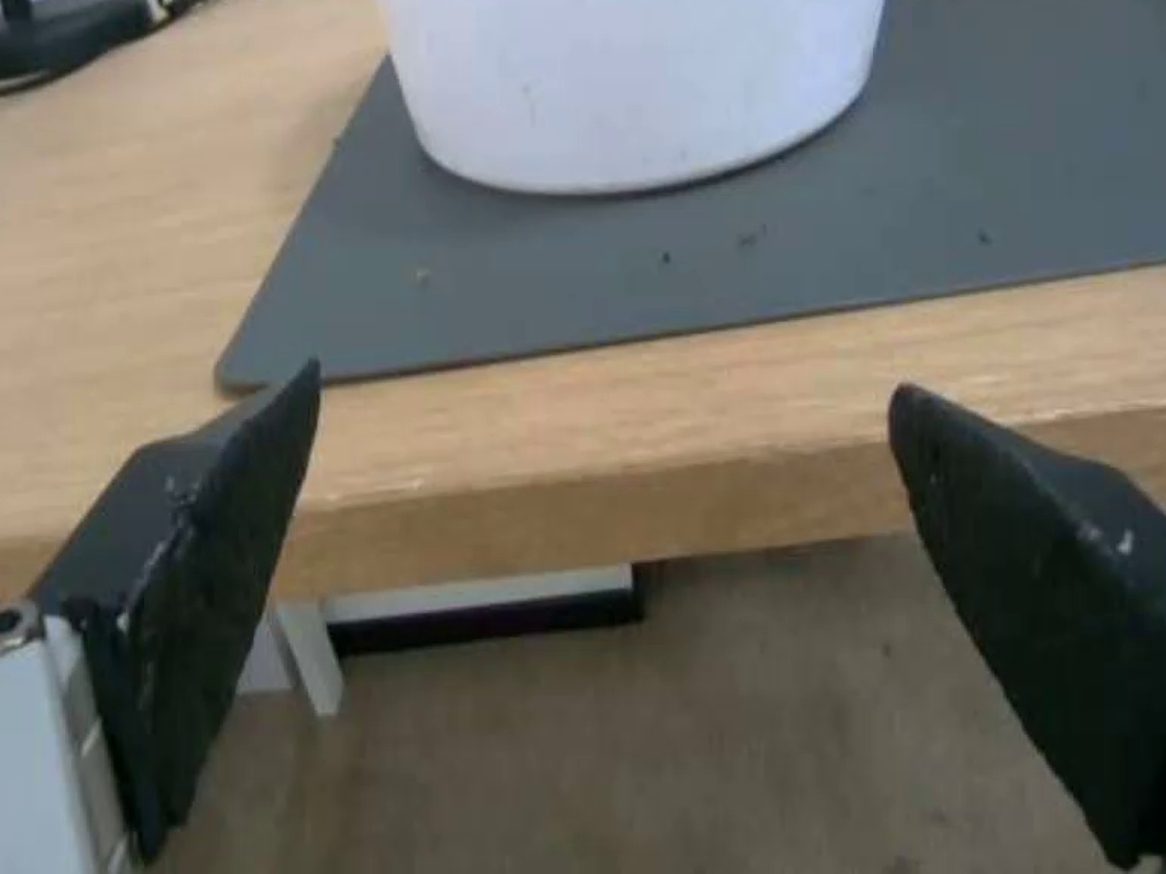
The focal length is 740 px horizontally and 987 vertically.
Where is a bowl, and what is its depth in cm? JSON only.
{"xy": [623, 12], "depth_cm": 20.8}
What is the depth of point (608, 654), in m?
1.081
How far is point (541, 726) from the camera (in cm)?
101.6
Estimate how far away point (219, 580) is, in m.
0.093
